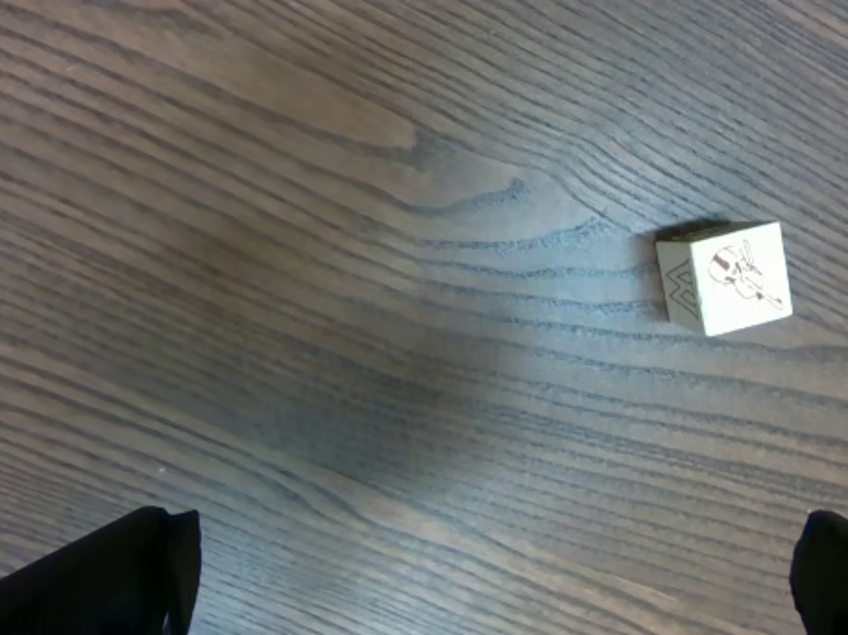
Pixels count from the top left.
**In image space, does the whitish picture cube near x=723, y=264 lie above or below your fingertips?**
Above.

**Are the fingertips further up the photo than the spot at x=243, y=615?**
Yes.

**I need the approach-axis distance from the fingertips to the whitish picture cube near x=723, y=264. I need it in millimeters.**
Around 108 mm.

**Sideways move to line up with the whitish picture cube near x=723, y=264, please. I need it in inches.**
3.1 in right.

